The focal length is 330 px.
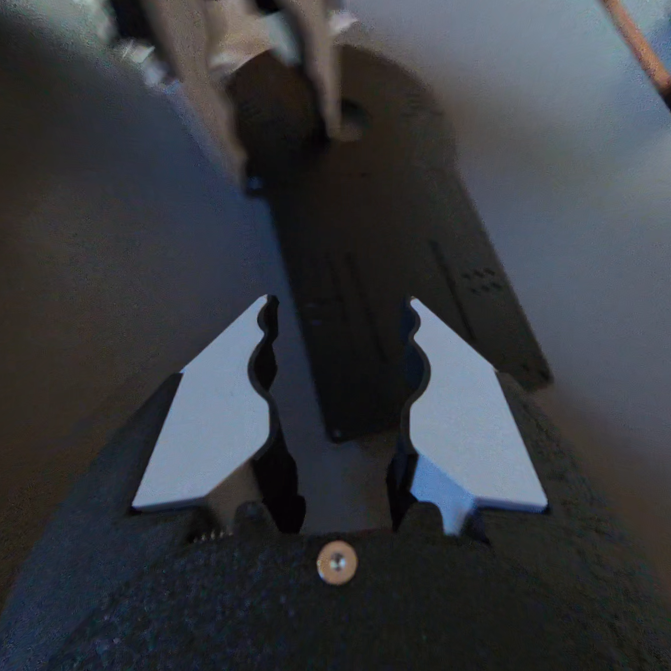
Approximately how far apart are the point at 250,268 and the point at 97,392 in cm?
10.2

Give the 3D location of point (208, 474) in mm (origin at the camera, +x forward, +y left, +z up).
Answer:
(67, 25, -28)

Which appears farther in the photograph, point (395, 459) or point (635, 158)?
point (635, 158)

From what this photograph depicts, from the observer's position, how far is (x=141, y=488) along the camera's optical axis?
0.212 ft

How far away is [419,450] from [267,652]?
0.136ft

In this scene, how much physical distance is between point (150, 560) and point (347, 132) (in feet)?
0.837

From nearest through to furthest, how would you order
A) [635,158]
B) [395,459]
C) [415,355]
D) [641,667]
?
[641,667], [415,355], [395,459], [635,158]

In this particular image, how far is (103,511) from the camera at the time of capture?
0.061m

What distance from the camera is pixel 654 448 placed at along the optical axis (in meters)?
0.173

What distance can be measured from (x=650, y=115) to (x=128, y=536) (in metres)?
0.402

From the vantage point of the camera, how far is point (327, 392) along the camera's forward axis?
0.171 metres

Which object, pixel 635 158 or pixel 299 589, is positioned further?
pixel 635 158

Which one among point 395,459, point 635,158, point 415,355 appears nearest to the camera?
point 415,355

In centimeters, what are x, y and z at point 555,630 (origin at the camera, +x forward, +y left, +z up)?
(4.2, -2.9, -3.8)

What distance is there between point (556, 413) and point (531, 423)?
0.129 meters

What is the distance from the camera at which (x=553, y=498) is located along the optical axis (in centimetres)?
6.1

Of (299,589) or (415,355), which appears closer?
(299,589)

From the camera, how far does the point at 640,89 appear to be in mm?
263

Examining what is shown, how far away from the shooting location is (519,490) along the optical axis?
6.2 centimetres

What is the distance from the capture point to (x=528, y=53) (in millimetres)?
272

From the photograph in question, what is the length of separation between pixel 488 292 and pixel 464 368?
0.126 metres

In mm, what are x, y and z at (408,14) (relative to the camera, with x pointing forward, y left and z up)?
(283, -63, 275)

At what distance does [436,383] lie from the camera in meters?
0.087
